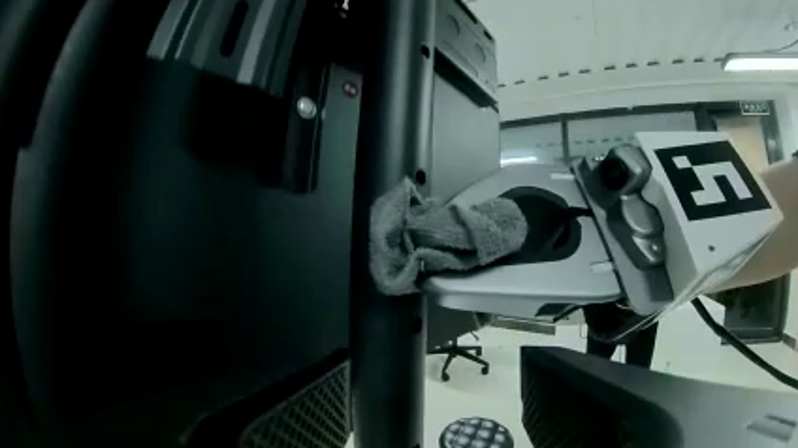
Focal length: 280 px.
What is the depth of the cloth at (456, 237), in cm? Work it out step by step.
Physical size ≈ 7.1 cm
Opposite edges: (371, 237), (526, 237)
Size in pixels = 526 − 371 = 155 px
Depth = focal length × physical size ÷ size in pixels = 280 × 7.1 ÷ 155 = 12.8 cm
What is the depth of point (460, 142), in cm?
46.9
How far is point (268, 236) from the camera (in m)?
0.189
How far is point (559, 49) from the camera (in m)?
2.441
